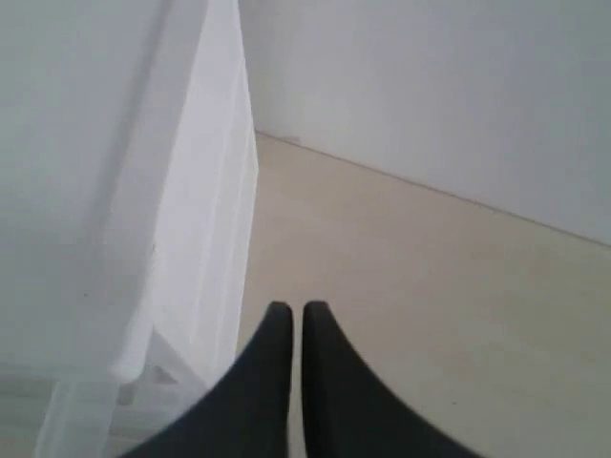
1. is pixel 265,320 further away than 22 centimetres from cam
no
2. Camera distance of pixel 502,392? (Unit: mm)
348 millimetres
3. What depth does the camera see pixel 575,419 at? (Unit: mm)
339 millimetres
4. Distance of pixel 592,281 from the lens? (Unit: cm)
39.6 centimetres
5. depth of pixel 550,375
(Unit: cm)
35.5 centimetres
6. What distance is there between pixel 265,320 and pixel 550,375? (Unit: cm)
33.3 centimetres
